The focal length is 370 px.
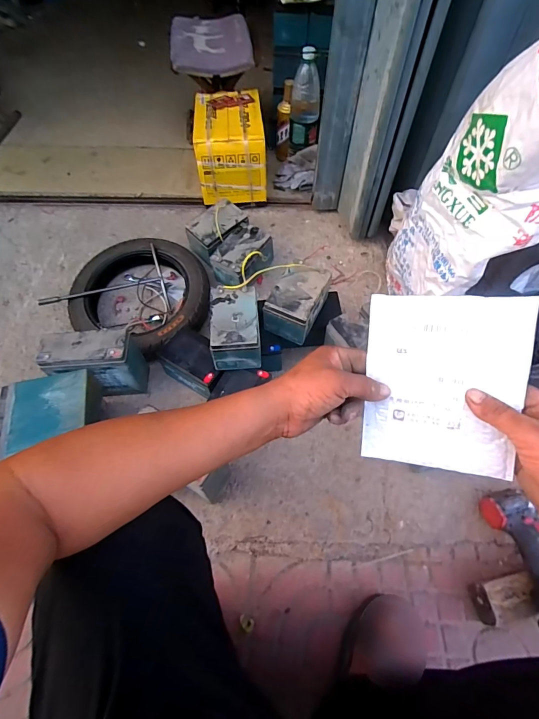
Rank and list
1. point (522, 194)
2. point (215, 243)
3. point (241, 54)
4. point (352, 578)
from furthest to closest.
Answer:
1. point (241, 54)
2. point (215, 243)
3. point (352, 578)
4. point (522, 194)

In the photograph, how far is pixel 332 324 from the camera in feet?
2.532

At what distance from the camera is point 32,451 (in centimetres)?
29.3

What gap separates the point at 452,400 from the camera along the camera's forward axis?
0.374 meters

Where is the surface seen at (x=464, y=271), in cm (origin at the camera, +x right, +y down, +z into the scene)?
(34.0, -15.3, 63.8)

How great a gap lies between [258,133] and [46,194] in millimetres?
743

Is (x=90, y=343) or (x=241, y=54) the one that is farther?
(x=241, y=54)

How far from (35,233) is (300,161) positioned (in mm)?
856

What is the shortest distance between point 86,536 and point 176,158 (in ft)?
4.337

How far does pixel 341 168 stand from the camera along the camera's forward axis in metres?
1.015

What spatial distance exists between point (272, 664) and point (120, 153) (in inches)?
61.66

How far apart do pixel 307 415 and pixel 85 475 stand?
199 millimetres

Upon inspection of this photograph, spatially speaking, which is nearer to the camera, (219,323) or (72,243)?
(219,323)

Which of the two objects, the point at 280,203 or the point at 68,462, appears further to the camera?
the point at 280,203

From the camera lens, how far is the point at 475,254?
0.608 metres

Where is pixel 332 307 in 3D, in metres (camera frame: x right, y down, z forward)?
(0.153, -0.126, 0.892)

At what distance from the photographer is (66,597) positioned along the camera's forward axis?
0.314 metres

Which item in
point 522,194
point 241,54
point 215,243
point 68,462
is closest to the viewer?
point 68,462

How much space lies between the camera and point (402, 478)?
774mm

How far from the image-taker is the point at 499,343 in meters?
0.349

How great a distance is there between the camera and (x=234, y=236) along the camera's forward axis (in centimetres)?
97.4

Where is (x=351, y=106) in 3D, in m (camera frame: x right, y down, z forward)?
(0.201, -0.619, 0.894)

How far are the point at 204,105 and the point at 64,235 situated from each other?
0.580 metres
